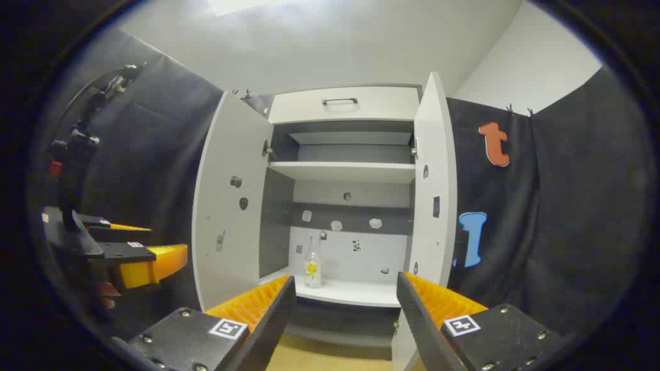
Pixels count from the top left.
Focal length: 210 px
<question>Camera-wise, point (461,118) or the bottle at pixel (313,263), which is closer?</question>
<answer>The bottle at pixel (313,263) is the nearer one.</answer>
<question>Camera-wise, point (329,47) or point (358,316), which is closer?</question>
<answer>Point (358,316) is the nearer one.</answer>
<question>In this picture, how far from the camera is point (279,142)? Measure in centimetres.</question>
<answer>Point (279,142) sits about 76.1 cm away.</answer>
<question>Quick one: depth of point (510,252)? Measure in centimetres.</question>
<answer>Its depth is about 68.4 cm.</answer>
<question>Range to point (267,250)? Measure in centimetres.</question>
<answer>Approximately 67.9 cm.</answer>
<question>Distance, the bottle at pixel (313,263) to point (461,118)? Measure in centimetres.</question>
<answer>My estimate is 107.7 cm.</answer>
